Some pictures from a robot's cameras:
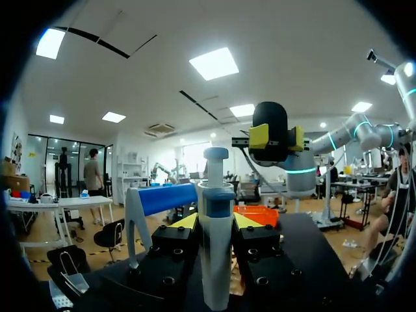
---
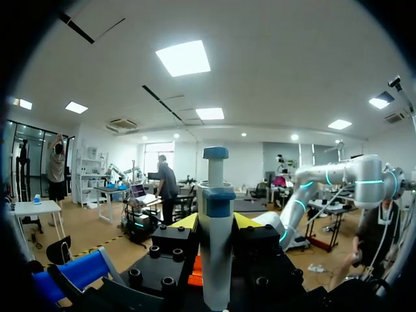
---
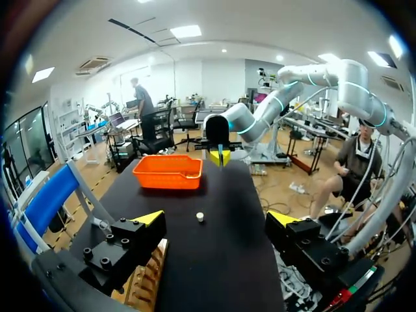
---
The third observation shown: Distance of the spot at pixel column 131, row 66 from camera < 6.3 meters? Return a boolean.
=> True
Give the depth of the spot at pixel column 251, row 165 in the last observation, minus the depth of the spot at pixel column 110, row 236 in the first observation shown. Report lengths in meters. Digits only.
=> 1.28
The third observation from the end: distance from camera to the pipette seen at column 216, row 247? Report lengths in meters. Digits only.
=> 0.09
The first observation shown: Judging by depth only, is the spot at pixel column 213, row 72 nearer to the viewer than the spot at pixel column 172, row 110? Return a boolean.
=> True
